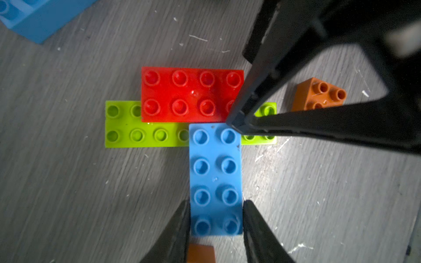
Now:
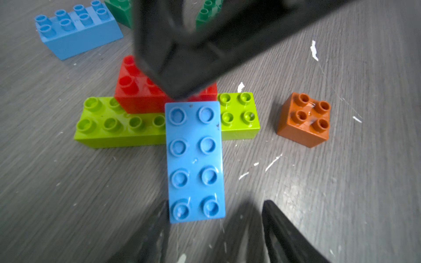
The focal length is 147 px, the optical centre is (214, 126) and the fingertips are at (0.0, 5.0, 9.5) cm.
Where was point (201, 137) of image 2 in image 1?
[222, 158]
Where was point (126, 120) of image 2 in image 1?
[152, 132]
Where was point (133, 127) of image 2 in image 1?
[160, 140]
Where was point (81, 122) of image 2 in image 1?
[109, 134]
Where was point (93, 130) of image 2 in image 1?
[121, 140]
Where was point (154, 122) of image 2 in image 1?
[179, 137]
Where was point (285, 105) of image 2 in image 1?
[301, 87]
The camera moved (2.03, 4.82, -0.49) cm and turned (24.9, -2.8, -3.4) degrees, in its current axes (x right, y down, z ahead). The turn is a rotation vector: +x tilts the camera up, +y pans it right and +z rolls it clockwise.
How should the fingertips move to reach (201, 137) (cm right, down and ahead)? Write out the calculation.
Match in image 1: (222, 158)
Lens distortion: small
With the camera's turn undone = (222, 158) rotated by (-24.9, 2.8, 3.4) degrees = (227, 239)
Parallax in y = 239 - 137 = 102 px
Pixels from centre = 239 - 126 = 113 px
Depth = (focal length * move down - pixels from centre * move ahead) / parallax = (147 * 4.82 - 113 * (-0.49)) / 102 = (708.54 - (-55.37)) / 102 = 763.91 / 102 = 7.5 cm
Right of the camera = (x - centre x) * depth / focal length = (201 - 214) * 7.5 / 147 = -0.7 cm
Down from the camera = (y - centre y) * depth / focal length = (137 - 126) * 7.5 / 147 = 0.6 cm
From the fingertips = (right, down, depth) - fingertips = (-0.7, 0.6, 7.5) - (0.0, 5.0, 9.5) = (-0.7, -4.4, -2.0) cm
Between the fingers? no
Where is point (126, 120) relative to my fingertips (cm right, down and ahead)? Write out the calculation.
Match in image 1: (152, 132)
Lens distortion: small
With the camera's turn undone = (152, 132) rotated by (-24.9, 2.8, 3.4) degrees = (151, 197)
Parallax in y = 197 - 120 = 77 px
Pixels from centre = 197 - 126 = 71 px
Depth = (focal length * move down - pixels from centre * move ahead) / parallax = (147 * 4.82 - 71 * (-0.49)) / 77 = (708.54 - (-34.79)) / 77 = 743.33 / 77 = 9.7 cm
Right of the camera = (x - centre x) * depth / focal length = (126 - 214) * 9.7 / 147 = -5.8 cm
Down from the camera = (y - centre y) * depth / focal length = (120 - 126) * 9.7 / 147 = -0.4 cm
From the fingertips = (right, down, depth) - fingertips = (-5.8, -0.4, 9.7) - (0.0, 5.0, 9.5) = (-5.8, -5.4, 0.2) cm
Between the fingers? no
